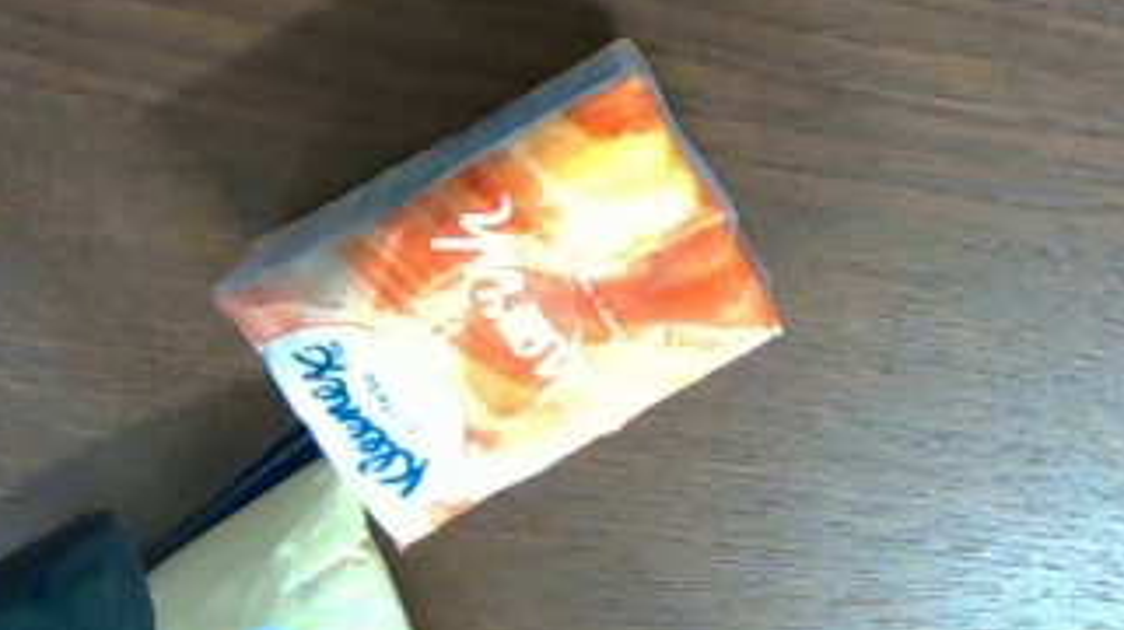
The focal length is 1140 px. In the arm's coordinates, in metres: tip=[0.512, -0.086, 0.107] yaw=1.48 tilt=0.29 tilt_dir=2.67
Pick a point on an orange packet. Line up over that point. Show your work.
Orange packet: at (519, 288)
Spot straight below the gripper: (647, 285)
Error right in the image ≈ -0.020 m
Error up in the image ≈ 0.000 m
Image right, in the arm's axes = (cos(yaw), sin(yaw)) = (cos(1.48), sin(1.48)) = (0.091, 0.996)
Image up, in the arm's axes = (-sin(yaw), cos(yaw)) = (-0.996, 0.091)
Move = error right * image right + error up * image up = -0.020 * (0.091, 0.996) + 0.000 * (-0.996, 0.091) = (-0.002, -0.020) m
Target = tip + move = (0.512, -0.086) + (-0.002, -0.020) = (0.510, -0.106) m
Length of the move = sqrt((-0.002)^2 + (-0.020)^2) = 0.02010 m
Lined up to begin with (within 0.02 m)? 0.02010 >= 0.02, so no
